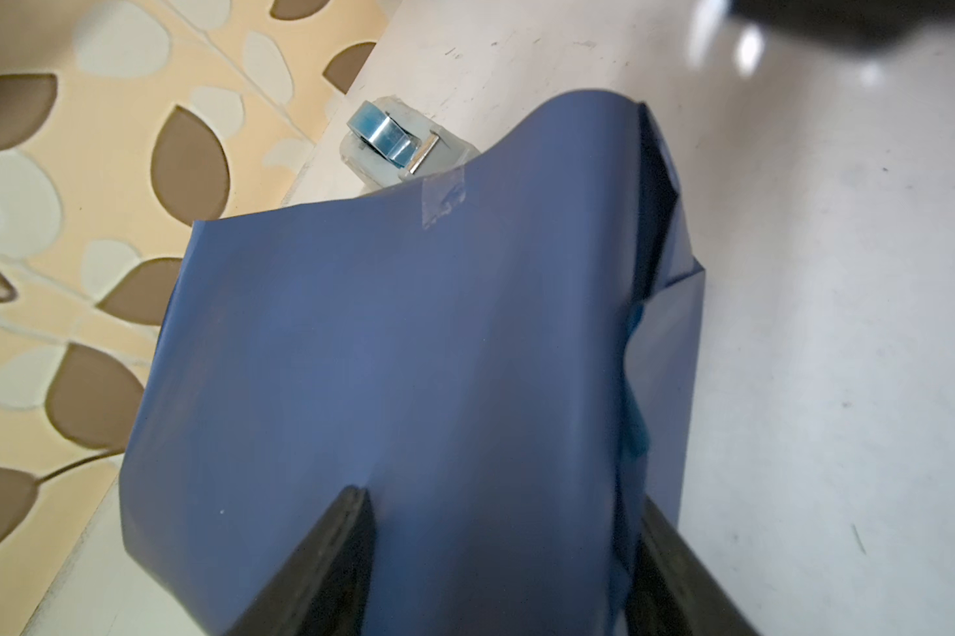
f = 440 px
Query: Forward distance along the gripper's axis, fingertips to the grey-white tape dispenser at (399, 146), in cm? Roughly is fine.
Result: Approximately 22 centimeters.
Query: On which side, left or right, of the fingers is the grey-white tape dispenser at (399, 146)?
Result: Left, as far as I can tell.
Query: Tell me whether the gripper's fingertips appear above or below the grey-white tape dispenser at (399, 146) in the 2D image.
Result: The gripper's fingertips appear below the grey-white tape dispenser at (399, 146) in the 2D image.
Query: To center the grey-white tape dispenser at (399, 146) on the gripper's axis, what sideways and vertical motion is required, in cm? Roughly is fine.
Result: Move the gripper 6 centimeters to the left and 3 centimeters up.
